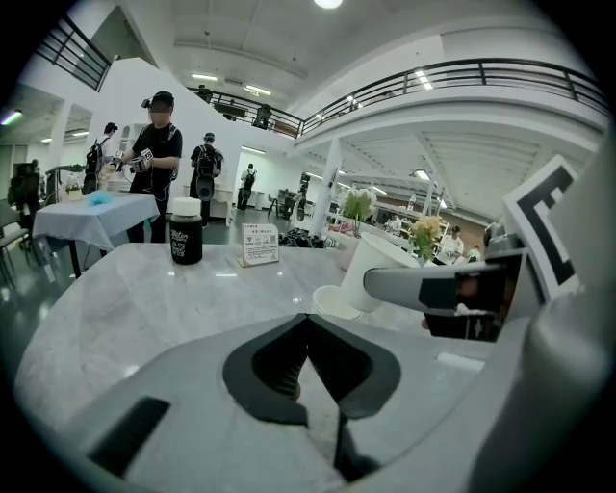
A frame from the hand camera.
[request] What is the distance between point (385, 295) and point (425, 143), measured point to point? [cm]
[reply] Straight line: 326.9 cm.
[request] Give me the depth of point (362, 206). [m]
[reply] Around 0.468 m.
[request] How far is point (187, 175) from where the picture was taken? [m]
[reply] The depth is 2.205 m.
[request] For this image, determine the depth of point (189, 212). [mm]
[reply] 279 mm, roughly.
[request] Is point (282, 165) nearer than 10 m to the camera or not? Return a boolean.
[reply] True
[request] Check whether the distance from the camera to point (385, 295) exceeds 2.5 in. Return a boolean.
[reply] True
